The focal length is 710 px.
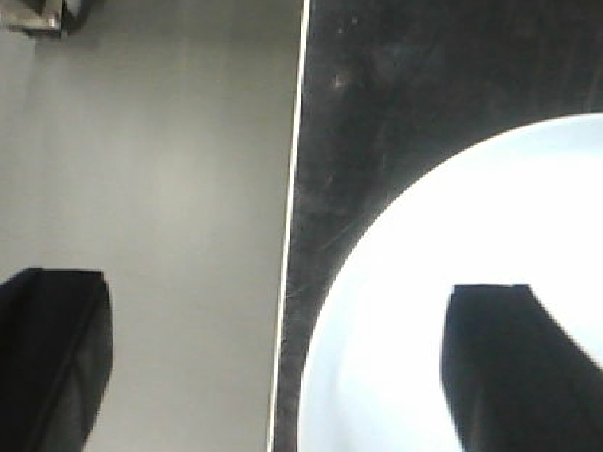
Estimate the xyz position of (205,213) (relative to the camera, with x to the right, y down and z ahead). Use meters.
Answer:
(-0.146, -0.019, 1.094)

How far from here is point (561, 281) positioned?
22.6cm

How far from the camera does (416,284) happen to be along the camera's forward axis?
0.233m

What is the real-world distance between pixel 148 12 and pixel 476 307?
1.105m

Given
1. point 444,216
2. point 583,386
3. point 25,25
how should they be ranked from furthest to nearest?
point 25,25 > point 444,216 > point 583,386

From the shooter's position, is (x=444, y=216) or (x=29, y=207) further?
(x=29, y=207)

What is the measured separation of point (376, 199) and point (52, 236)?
95.4 cm

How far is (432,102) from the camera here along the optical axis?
239 millimetres

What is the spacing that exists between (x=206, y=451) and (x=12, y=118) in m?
0.589

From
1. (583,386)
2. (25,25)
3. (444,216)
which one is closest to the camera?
(583,386)

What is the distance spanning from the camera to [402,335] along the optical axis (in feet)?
0.761

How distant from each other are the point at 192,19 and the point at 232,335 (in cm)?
49.4

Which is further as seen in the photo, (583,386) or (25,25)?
(25,25)

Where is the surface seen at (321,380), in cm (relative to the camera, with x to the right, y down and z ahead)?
(0.6, 4.7, 22.8)

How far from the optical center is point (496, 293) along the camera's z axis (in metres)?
0.113

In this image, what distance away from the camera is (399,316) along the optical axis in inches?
9.16

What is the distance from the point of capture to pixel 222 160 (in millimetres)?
1098

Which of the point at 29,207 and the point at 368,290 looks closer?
the point at 368,290

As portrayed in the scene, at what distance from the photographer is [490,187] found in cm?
22.5

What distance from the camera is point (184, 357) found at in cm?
108.1

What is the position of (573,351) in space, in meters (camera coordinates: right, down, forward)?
(0.036, 0.017, 0.102)

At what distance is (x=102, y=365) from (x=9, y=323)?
19 mm

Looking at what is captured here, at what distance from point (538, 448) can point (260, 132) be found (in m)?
1.031
